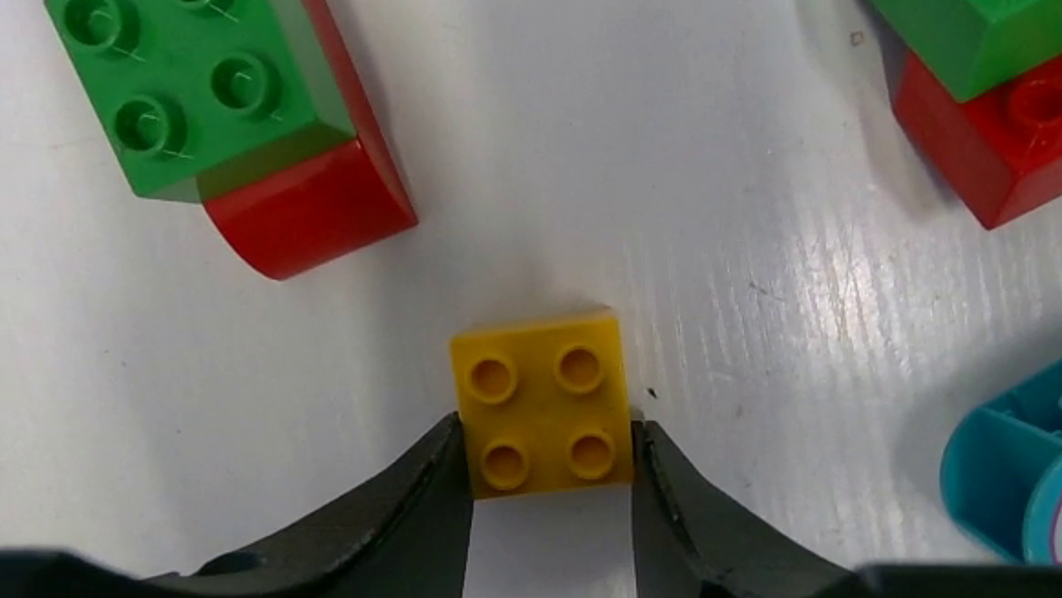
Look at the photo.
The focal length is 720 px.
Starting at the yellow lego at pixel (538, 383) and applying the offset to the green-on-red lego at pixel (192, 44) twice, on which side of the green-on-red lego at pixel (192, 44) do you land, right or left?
left

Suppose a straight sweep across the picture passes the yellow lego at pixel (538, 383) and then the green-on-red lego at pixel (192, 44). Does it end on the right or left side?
left

